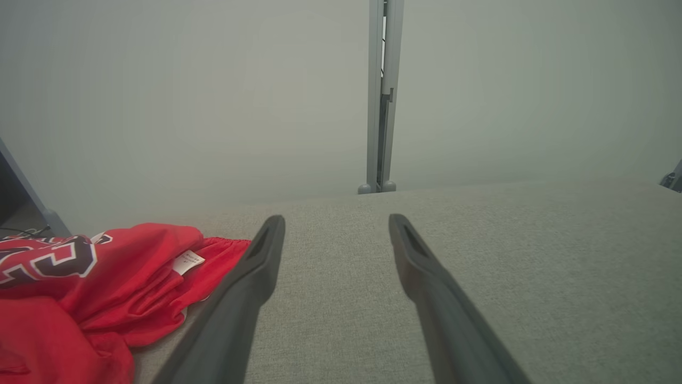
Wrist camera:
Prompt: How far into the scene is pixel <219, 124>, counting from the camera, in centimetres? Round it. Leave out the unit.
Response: 68

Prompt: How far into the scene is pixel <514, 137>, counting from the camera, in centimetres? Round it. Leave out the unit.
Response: 75

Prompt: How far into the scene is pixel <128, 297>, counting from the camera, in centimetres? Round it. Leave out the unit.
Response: 23

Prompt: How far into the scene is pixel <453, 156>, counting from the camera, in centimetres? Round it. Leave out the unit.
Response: 77

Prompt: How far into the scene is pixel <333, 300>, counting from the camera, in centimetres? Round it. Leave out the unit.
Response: 28

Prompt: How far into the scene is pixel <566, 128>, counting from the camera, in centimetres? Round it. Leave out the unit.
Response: 73

